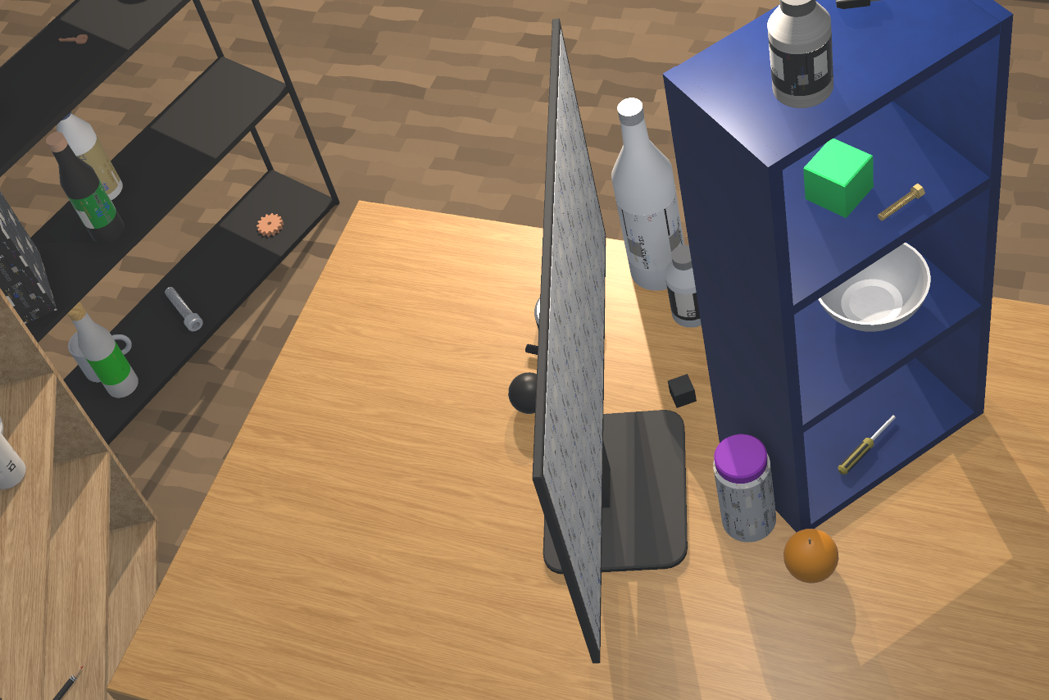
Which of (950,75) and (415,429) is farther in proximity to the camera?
(415,429)

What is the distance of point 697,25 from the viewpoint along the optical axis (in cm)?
337.3

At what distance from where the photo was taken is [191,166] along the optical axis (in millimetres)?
2915

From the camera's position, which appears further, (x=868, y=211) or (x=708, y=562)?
(x=708, y=562)

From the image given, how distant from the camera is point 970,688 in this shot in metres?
1.753

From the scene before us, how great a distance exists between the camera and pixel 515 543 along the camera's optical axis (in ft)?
6.436

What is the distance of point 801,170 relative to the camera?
1.669 metres

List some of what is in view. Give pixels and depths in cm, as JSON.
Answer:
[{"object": "bolt", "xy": [902, 202], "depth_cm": 160.8}, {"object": "monitor", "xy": [578, 395], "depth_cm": 168.2}]

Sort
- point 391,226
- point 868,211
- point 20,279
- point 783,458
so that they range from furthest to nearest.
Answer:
point 20,279 > point 391,226 > point 783,458 > point 868,211

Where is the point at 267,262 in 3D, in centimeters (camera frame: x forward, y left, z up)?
(317.3, 49.6, 16.9)

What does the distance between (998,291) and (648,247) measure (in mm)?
1004

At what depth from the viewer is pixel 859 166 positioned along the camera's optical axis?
5.228ft

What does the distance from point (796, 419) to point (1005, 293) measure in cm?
126.1

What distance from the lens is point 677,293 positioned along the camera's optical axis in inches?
81.02

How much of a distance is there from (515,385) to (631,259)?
23.6 cm

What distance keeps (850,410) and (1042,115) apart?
1.331 meters

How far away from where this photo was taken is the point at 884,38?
147.1 centimetres

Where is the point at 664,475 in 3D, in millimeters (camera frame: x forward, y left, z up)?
(1970, -168, -150)
